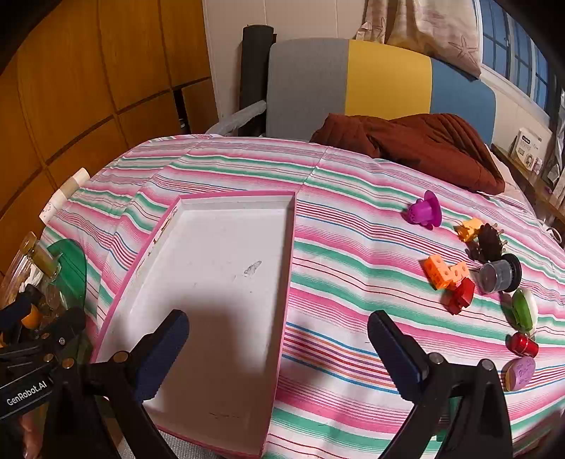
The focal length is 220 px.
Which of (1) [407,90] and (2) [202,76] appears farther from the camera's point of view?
(2) [202,76]

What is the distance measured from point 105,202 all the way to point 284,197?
43.6cm

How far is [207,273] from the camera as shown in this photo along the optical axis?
243 mm

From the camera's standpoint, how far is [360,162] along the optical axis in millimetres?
399

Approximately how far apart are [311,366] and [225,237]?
0.190 metres

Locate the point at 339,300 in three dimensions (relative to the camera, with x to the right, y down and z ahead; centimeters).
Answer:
(6.4, 5.5, 21.1)

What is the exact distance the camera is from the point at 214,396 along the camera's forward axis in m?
0.150

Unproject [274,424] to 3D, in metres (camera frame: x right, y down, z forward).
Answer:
(-0.002, 0.147, 0.134)

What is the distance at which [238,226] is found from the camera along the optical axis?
29.1 cm

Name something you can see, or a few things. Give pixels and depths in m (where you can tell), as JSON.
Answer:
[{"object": "red can", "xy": [522, 344]}, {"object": "brown blanket", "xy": [416, 144], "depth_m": 0.378}, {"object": "headboard", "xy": [353, 77], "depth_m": 0.671}, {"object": "red block", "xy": [461, 294], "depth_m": 0.169}, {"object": "grey cup", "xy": [496, 277]}]

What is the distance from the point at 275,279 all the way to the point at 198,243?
0.392ft

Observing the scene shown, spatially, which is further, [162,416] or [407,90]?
[407,90]

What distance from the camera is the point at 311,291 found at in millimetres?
220

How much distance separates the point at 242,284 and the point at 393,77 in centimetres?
97.9

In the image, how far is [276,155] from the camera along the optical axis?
0.429 m

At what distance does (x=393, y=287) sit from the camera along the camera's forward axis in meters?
0.214

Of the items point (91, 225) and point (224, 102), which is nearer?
point (91, 225)

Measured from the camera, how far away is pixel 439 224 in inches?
9.77
